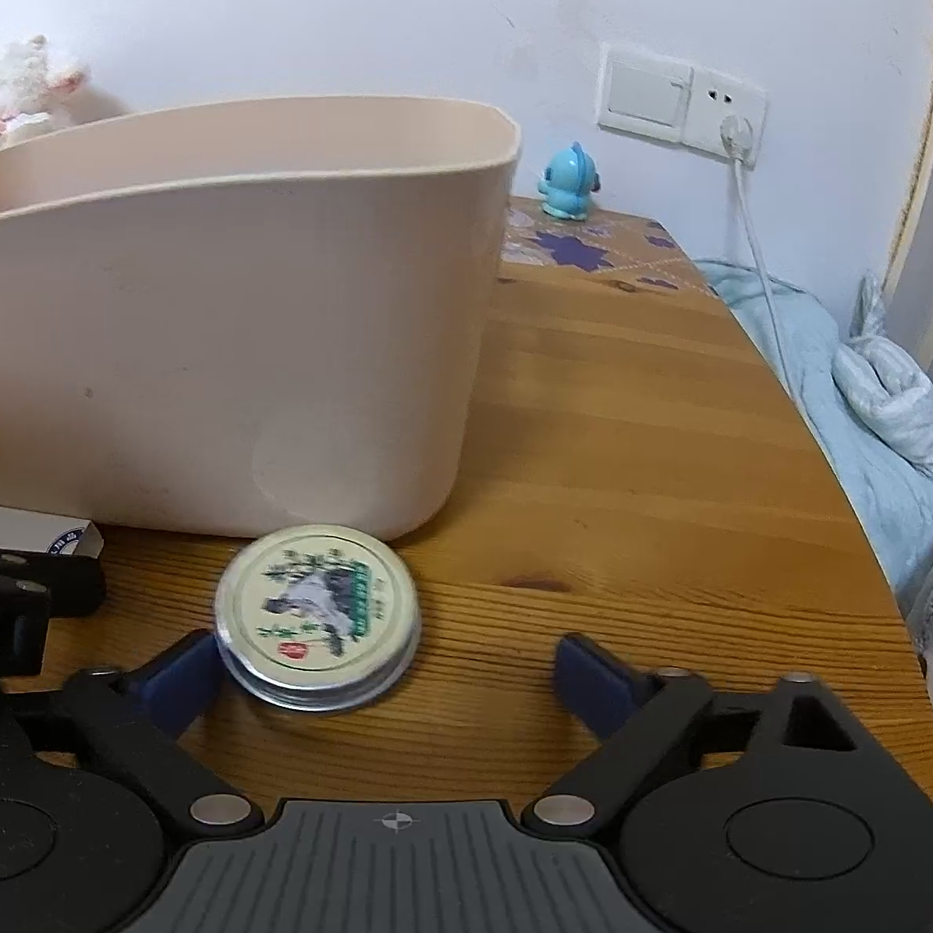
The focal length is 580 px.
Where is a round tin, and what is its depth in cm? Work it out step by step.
Location: (316, 617)
Endpoints: (215, 625), (419, 613)
Size in pixels = sqrt((419 - 215)**2 + (625 - 613)**2) = 204 px
Physical size ~ 4.9 cm
Depth = focal length * physical size / size in pixels = 580 * 4.9 / 204 = 13.9 cm
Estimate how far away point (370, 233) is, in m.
0.102
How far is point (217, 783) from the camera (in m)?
0.063
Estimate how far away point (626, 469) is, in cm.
22.1
